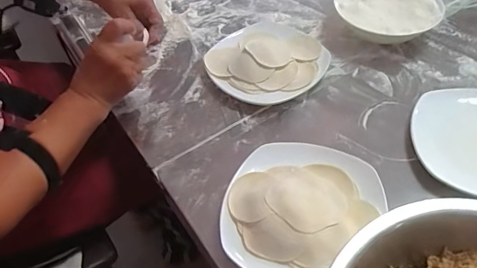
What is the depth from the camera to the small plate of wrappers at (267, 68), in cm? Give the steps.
Edge pixels: (203, 63), (330, 63)
Actual size across the line of sight: about 20.3 cm
Apparent size = 330 - 203 = 127 px
Focal length: about 400 px
Depth = focal length * actual size / apparent size = 400 * 20.3 / 127 = 63.9 cm
